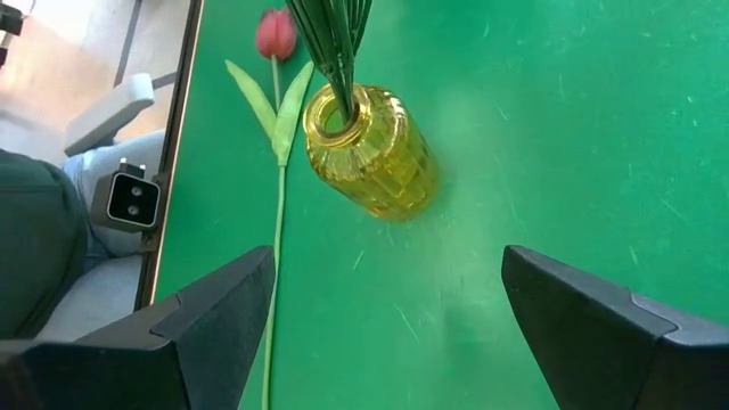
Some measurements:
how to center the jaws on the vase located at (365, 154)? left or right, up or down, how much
Left by 9 mm, up by 13 mm
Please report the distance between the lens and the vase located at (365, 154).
184 mm
